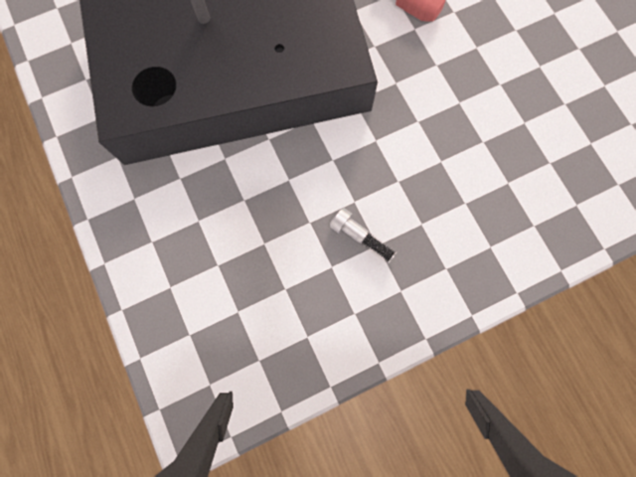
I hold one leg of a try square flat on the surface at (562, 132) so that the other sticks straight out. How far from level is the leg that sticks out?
about 90 degrees
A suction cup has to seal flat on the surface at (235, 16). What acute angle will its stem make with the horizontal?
about 90 degrees
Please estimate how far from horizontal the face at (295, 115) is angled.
about 90 degrees
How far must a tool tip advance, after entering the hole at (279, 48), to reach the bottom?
about 3 mm
